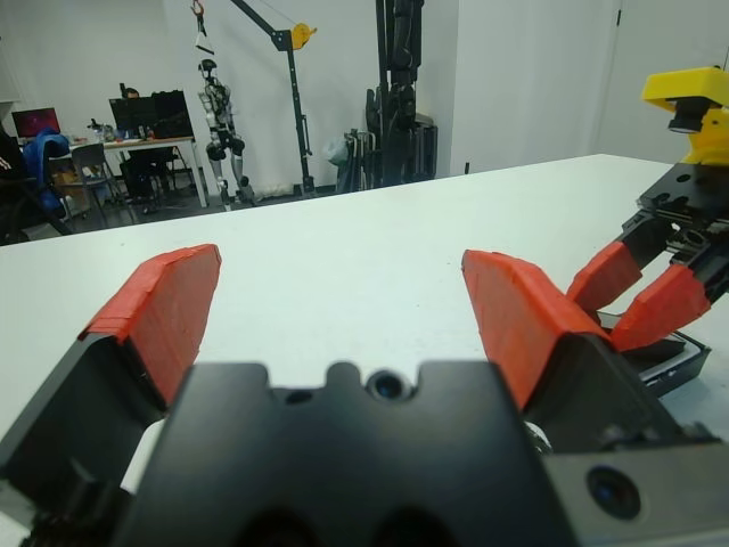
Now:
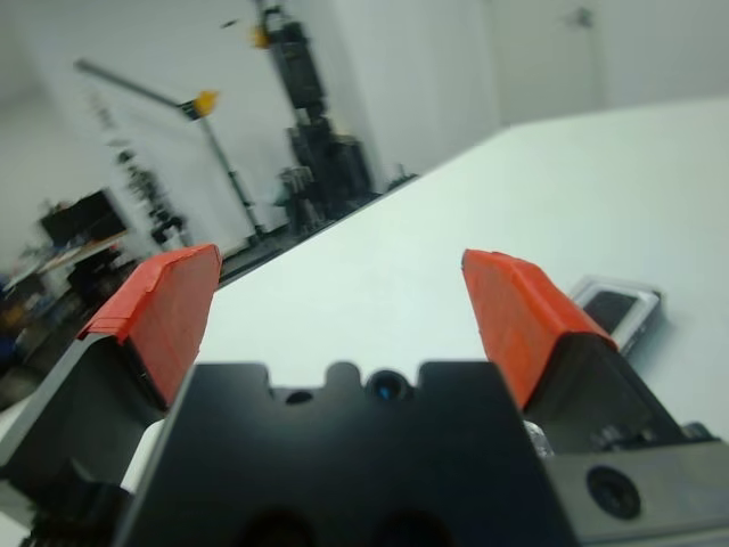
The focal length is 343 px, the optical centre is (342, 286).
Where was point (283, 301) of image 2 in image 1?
[301, 236]
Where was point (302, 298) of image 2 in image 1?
[320, 239]
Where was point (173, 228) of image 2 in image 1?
[228, 150]
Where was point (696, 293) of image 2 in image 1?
out of view
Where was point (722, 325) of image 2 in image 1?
out of view
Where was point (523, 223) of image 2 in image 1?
[567, 243]
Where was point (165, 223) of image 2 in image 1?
[222, 143]
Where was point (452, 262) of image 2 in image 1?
hidden
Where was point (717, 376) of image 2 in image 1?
out of view
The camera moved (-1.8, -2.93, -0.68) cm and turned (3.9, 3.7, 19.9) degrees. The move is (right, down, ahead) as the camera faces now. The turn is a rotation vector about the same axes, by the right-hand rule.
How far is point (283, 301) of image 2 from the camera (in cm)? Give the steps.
In image 1: (301, 236)
Lens distortion: small
With the camera's turn undone = (301, 236) rotated by (-3.9, -3.7, -19.9) degrees = (268, 280)
Shift in y = 280 − 301 = -21 px
Pixels from centre = 280 − 286 = -6 px
Depth = (focal length × move down − pixels from centre × move ahead) ÷ shift = (343 × (-2.93) − (-6) × (-0.68)) ÷ (-21) = (-1004.99 − 4.08) ÷ (-21) = -1009.07 ÷ (-21) = 48.1 cm
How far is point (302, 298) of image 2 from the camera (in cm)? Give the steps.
In image 1: (320, 239)
Lens distortion: small
With the camera's turn undone = (320, 239) rotated by (-3.9, -3.7, -19.9) degrees = (288, 276)
Shift in y = 276 − 298 = -22 px
Pixels from centre = 276 − 286 = -10 px
Depth = (focal length × move down − pixels from centre × move ahead) ÷ shift = (343 × (-2.93) − (-10) × (-0.68)) ÷ (-22) = (-1004.99 − 6.8) ÷ (-22) = -1011.79 ÷ (-22) = 46.0 cm
